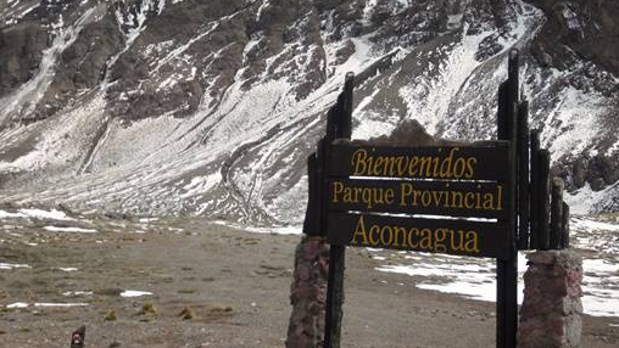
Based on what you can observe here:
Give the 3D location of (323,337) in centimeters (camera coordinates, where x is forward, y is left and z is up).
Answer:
(1299, -23, -263)

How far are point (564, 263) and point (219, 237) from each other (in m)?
35.1

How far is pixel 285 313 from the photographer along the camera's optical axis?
21.9 metres

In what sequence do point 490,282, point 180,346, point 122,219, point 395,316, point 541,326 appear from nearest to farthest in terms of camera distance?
point 541,326
point 180,346
point 395,316
point 490,282
point 122,219

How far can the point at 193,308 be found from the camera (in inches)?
856

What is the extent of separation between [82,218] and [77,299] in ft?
88.8

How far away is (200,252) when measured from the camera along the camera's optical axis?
37.7m

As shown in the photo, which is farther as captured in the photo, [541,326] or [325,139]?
[325,139]

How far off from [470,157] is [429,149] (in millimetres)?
701

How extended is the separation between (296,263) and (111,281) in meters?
15.2

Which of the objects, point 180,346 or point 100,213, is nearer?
point 180,346

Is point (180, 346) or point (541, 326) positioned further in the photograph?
point (180, 346)

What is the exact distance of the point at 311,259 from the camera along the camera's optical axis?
13.2 meters

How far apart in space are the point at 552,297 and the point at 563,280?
0.89ft

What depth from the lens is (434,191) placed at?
463 inches

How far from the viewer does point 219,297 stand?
81.0 feet

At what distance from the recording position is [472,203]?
11408 mm

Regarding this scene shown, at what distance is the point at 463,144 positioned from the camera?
11.6 meters

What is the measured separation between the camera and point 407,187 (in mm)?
12017

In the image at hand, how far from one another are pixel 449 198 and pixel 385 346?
6.65m

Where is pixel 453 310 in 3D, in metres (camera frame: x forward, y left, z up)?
(24.49, -4.39, -4.17)

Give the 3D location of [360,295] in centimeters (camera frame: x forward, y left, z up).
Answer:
(2695, -168, -404)

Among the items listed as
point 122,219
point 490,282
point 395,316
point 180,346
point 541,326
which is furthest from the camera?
point 122,219
